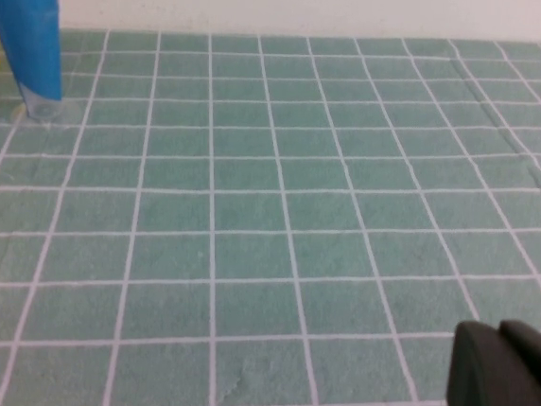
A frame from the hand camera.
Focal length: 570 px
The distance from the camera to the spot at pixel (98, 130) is 44.0 centimetres.
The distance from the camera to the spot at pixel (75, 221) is 36.0 centimetres.
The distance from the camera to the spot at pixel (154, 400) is 27.2 centimetres.
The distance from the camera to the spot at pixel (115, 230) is 35.7 centimetres.
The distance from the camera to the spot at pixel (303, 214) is 38.6 centimetres.
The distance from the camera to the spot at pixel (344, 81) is 53.3 centimetres.
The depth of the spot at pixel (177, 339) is 30.0 centimetres.
